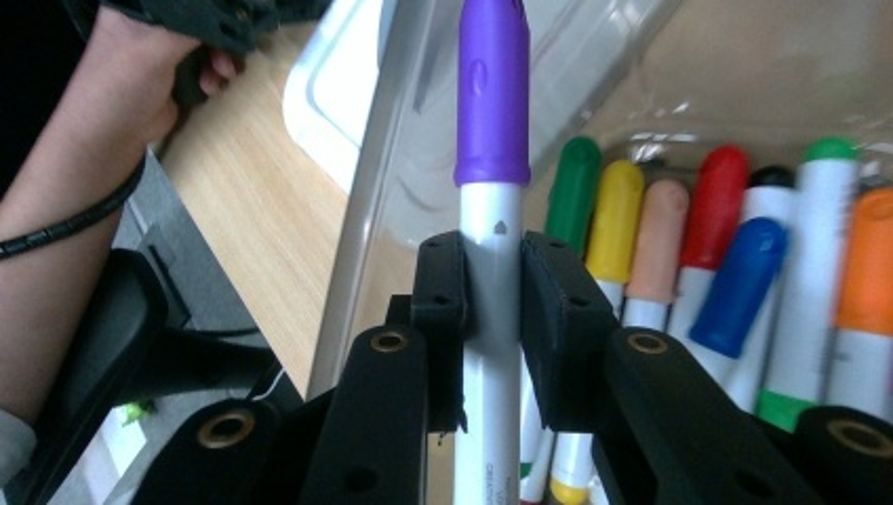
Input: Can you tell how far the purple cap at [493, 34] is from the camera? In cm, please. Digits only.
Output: 9.6
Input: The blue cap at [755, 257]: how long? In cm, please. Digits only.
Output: 4.6
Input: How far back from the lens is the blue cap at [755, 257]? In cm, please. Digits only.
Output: 14.8
